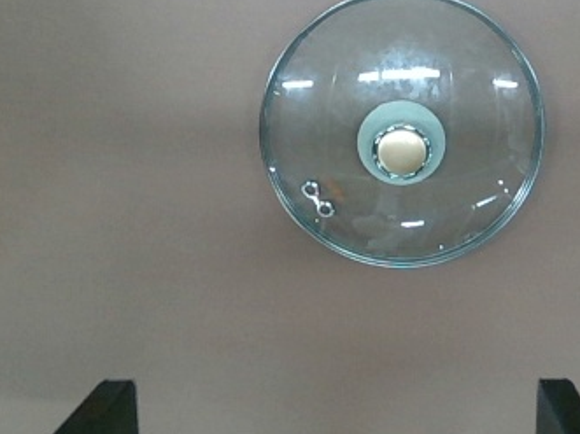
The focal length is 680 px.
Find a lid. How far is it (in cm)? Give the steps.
Position in the image: (402, 114)
Edges: (303, 227), (501, 29)
Size in the image = √((501 − 303)² + (227 − 29)²) = 280 px
Physical size ≈ 23.6 cm
Depth = focal length × physical size / size in the image = 680 × 23.6 / 280 = 57.3 cm
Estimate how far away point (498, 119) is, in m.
0.573
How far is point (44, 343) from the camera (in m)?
0.621
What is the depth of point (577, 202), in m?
0.589
